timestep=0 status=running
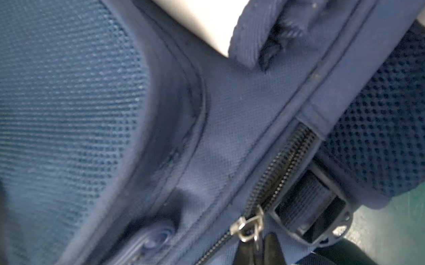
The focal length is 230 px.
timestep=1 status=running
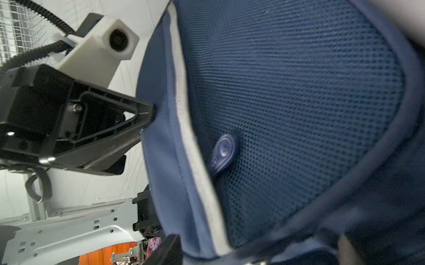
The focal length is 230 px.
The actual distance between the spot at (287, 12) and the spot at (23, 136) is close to 8.1 in.
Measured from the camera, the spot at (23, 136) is 7.9 in away.
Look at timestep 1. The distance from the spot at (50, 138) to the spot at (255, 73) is 6.8 in.
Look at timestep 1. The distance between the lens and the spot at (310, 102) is 3.3 in.
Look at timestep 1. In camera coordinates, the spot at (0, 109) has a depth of 7.7 in.
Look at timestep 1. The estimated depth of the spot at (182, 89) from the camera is 6.2 in.
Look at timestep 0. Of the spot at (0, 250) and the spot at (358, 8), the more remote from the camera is the spot at (0, 250).
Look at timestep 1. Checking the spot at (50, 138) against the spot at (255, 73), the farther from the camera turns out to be the spot at (50, 138).
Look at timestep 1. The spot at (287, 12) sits 4.1 in from the camera.
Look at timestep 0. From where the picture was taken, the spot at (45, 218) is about 3.6 in away.
